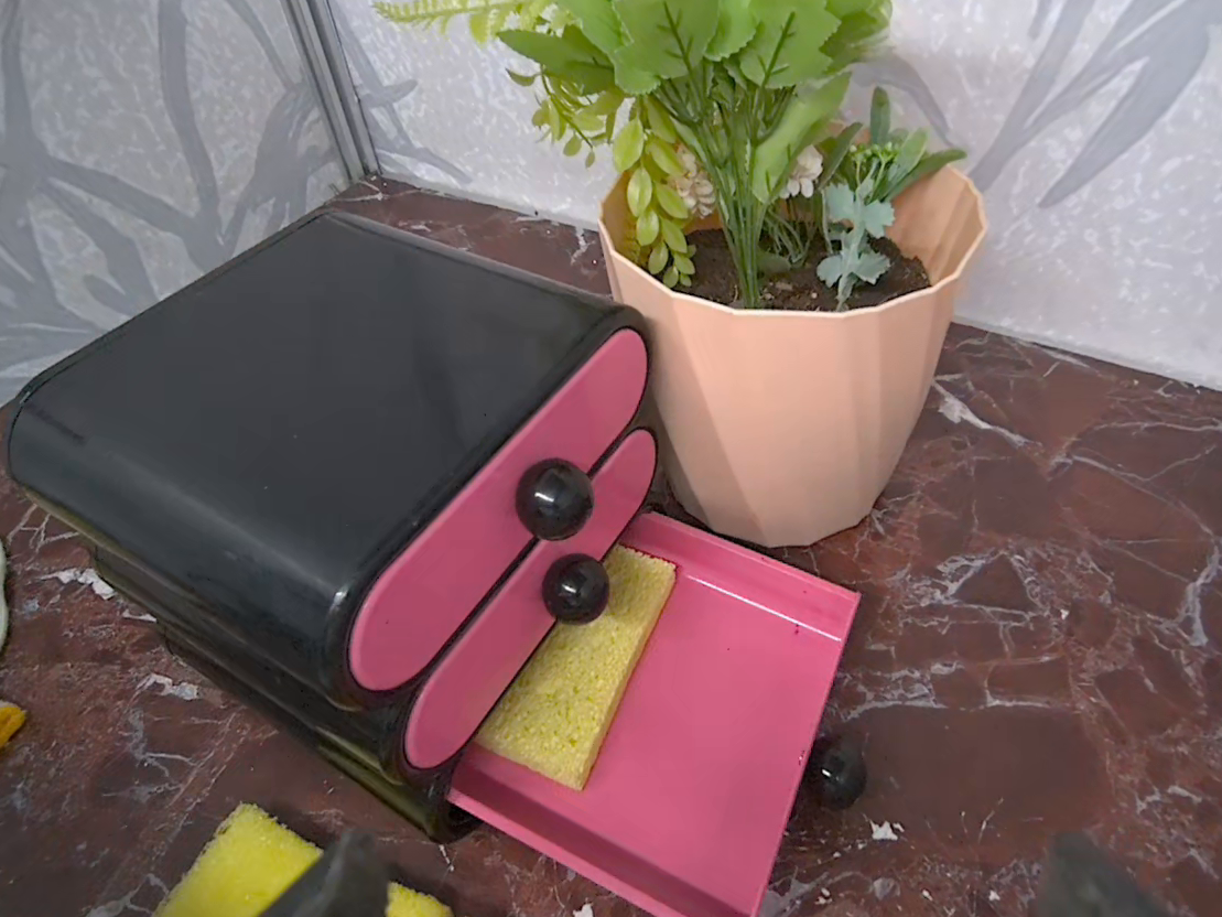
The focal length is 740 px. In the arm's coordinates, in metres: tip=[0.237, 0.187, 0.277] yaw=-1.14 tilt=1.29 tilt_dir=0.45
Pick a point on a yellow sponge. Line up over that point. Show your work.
Yellow sponge: pixel (549, 721)
Going straight down, the gripper lands: below the picture
Error right in the picture ≈ -0.092 m
Error up in the picture ≈ 0.144 m
Picture right, in the arm's axes = (cos(yaw), sin(yaw)) = (cos(-1.14), sin(-1.14)) = (0.418, -0.909)
Picture up, in the arm's axes = (-sin(yaw), cos(yaw)) = (0.909, 0.418)
Move = error right · picture right + error up · picture up = -0.092 · (0.418, -0.909) + 0.144 · (0.909, 0.418) = (0.092, 0.144) m
New position = tip + move = (0.237, 0.187) + (0.092, 0.144) = (0.329, 0.331) m
Length of the move = √(0.092² + 0.144²) = 0.171 m
Lined up to begin with (within 0.02 m)? 0.171 ≥ 0.02, so no
